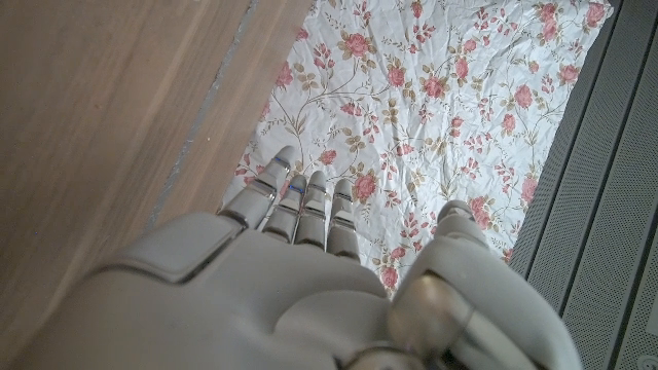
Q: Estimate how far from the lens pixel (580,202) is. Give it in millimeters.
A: 1263 mm
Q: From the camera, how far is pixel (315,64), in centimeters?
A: 55.3 cm
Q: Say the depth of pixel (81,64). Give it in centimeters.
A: 12.0 cm
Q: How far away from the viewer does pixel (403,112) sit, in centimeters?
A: 60.9 cm
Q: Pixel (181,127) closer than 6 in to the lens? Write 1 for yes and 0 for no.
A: 0
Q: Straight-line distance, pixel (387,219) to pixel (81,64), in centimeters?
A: 57.0 cm
